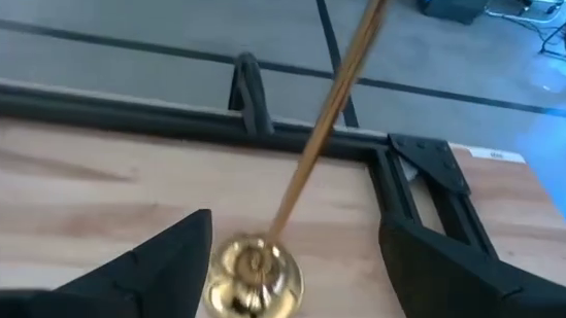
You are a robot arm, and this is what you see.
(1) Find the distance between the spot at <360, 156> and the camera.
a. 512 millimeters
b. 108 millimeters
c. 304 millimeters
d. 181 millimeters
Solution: c.
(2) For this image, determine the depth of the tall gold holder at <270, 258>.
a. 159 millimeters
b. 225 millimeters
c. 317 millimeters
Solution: b.
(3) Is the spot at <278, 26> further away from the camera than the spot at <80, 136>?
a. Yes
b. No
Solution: a.
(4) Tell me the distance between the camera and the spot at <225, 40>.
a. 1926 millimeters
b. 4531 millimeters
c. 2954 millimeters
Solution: a.
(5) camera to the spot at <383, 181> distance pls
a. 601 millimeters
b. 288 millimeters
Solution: b.
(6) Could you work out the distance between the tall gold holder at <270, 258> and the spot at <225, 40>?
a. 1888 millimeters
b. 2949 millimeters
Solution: a.
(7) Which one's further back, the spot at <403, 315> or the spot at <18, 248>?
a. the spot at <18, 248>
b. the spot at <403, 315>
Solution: b.
